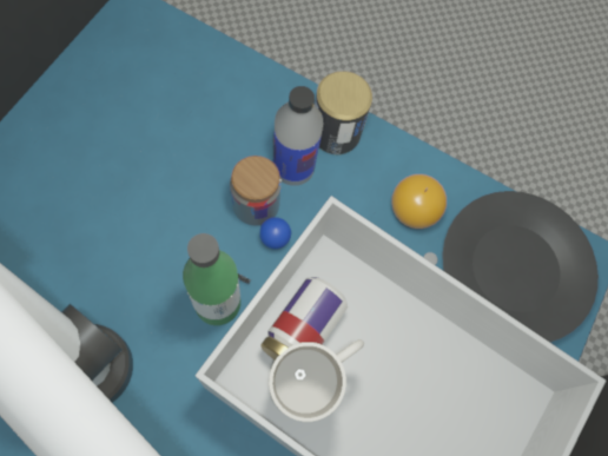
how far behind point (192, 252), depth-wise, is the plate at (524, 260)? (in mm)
263 millimeters.
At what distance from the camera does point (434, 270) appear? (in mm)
741 millimeters.
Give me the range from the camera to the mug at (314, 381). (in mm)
740 millimeters.
